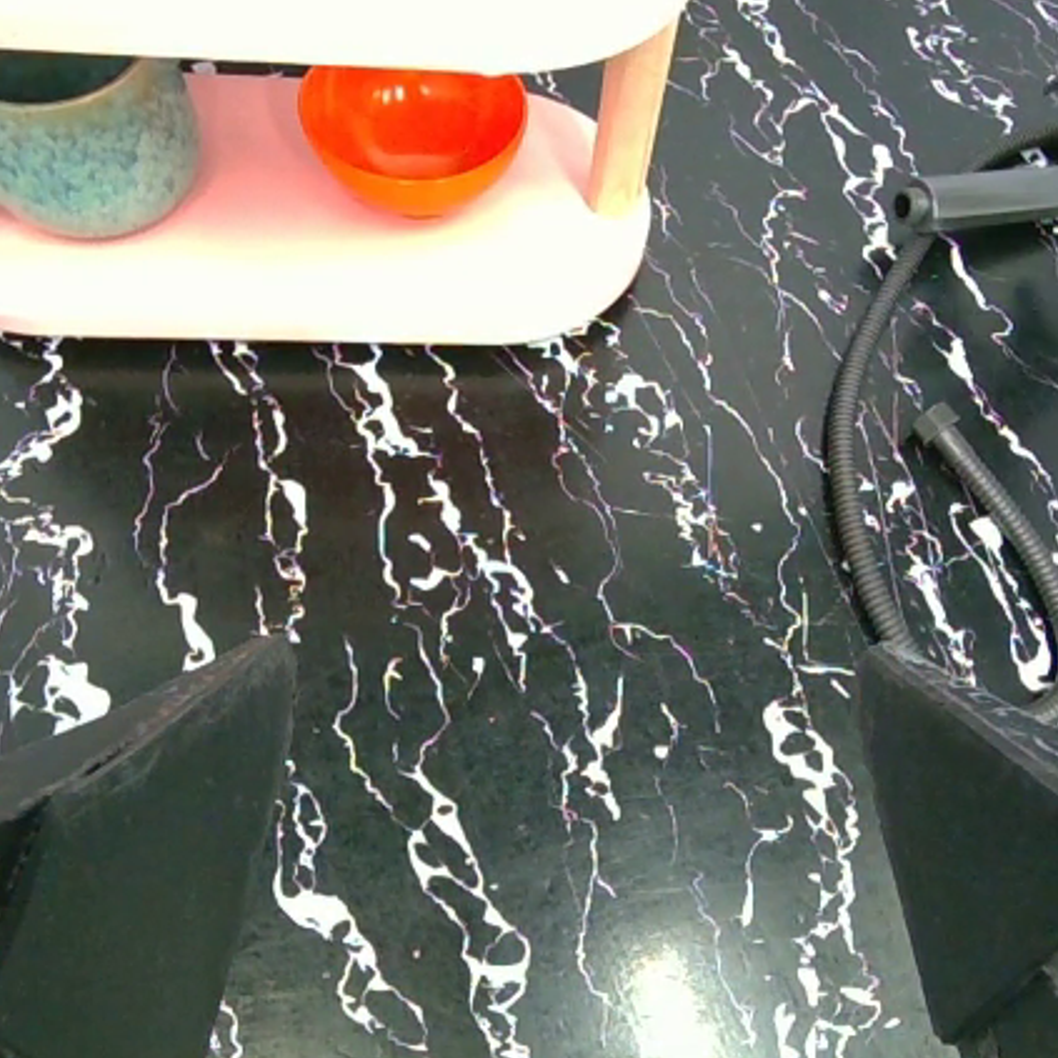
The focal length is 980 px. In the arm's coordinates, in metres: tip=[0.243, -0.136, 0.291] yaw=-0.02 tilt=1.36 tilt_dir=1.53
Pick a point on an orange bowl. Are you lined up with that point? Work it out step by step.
Orange bowl: pixel (411, 131)
Going straight down, the gripper lands at: (509, 909)
Offset right in the image ≈ -0.069 m
Offset up in the image ≈ 0.372 m
Image right, in the arm's axes = (cos(yaw), sin(yaw)) = (cos(-0.02), sin(-0.02)) = (1.000, -0.020)
Image up, in the arm's axes = (-sin(yaw), cos(yaw)) = (0.020, 1.000)
Move = offset right × image right + offset up × image up = -0.069 × (1.000, -0.020) + 0.372 × (0.020, 1.000) = (-0.062, 0.373) m
New position = tip + move = (0.243, -0.136) + (-0.062, 0.373) = (0.181, 0.237) m
Distance to move = √((-0.062)² + 0.373²) = 0.378 m
Lined up (within 0.02 m)? 0.378 ≥ 0.02, so no
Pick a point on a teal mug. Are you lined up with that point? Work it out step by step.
Teal mug: pixel (46, 136)
Going straight down, the gripper lands at: (509, 909)
Offset right in the image ≈ -0.221 m
Offset up in the image ≈ 0.302 m
Image right, in the arm's axes = (cos(yaw), sin(yaw)) = (cos(-0.02), sin(-0.02)) = (1.000, -0.020)
Image up, in the arm's axes = (-sin(yaw), cos(yaw)) = (0.020, 1.000)
Move = offset right × image right + offset up × image up = -0.221 × (1.000, -0.020) + 0.302 × (0.020, 1.000) = (-0.215, 0.306) m
New position = tip + move = (0.243, -0.136) + (-0.215, 0.306) = (0.028, 0.170) m
Distance to move = √((-0.215)² + 0.306²) = 0.374 m
Lined up (within 0.02 m)? 0.374 ≥ 0.02, so no
